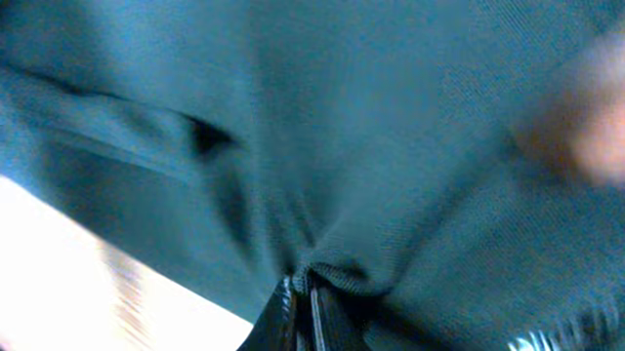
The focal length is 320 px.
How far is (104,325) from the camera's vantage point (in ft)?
0.924

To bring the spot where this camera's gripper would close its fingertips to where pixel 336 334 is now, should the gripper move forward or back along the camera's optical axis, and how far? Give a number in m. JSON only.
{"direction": "back", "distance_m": 0.035}

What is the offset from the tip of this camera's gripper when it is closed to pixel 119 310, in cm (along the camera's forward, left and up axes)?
(17.1, 16.1, -8.1)

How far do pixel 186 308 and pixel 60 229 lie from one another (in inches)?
6.54

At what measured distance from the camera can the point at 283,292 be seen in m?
0.079

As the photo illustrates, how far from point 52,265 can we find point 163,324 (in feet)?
0.536

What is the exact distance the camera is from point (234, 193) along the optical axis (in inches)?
6.90

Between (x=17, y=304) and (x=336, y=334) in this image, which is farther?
(x=17, y=304)

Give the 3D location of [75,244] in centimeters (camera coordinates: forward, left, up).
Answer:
(28.3, 21.1, -6.3)

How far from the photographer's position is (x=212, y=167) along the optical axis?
17.7 centimetres

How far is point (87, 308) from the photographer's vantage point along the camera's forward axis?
0.291 m

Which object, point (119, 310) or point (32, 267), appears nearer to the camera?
point (119, 310)

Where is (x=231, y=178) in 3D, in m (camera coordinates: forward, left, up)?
(0.175, 0.043, -0.002)

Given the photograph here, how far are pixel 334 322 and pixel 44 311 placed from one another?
414mm

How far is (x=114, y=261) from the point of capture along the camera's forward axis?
257 mm

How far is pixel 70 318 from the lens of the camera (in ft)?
1.016

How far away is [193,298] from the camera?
0.218 meters

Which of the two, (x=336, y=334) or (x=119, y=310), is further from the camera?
(x=119, y=310)

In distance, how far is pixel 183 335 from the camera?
9.07 inches

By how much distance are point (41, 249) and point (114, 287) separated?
12.0 cm

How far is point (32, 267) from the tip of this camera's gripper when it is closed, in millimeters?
383

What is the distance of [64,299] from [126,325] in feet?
0.326

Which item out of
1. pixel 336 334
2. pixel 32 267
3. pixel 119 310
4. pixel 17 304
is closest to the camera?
pixel 336 334

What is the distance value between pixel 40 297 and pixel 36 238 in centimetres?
7.0

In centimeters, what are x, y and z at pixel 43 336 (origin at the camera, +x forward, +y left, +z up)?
(34.5, 29.2, -17.9)

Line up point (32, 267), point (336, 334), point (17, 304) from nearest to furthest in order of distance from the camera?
point (336, 334) < point (32, 267) < point (17, 304)
